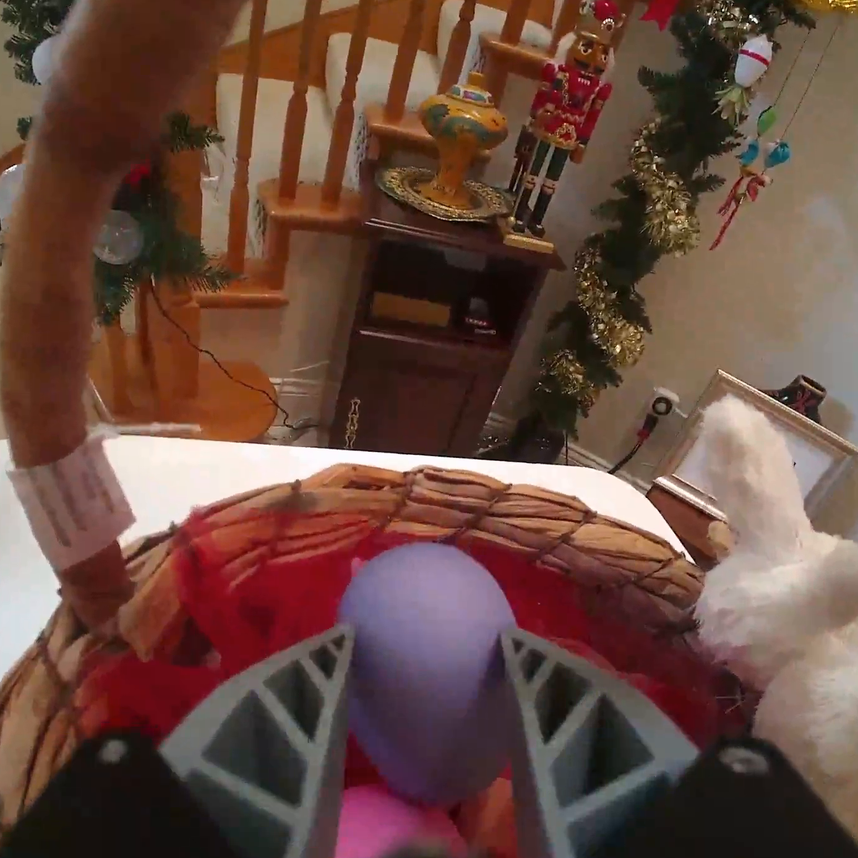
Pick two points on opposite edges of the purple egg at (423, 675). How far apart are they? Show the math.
Actual span ≈ 5.2 cm
Opposite edges: (417, 800), (430, 543)
Apparent span = √((430 − 417)² + (800 − 543)²) = 257 px
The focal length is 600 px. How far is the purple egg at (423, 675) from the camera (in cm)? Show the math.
Distance from the camera = focal length × actual span ÷ apparent span = 600 × 5.2 ÷ 257 = 12.1 cm
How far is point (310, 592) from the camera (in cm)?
18.3
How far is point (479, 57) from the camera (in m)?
1.04
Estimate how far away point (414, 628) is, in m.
0.12
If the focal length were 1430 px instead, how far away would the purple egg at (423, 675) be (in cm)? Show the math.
Distance from the camera = focal length × actual span ÷ apparent span = 1430 × 5.2 ÷ 257 = 28.9 cm
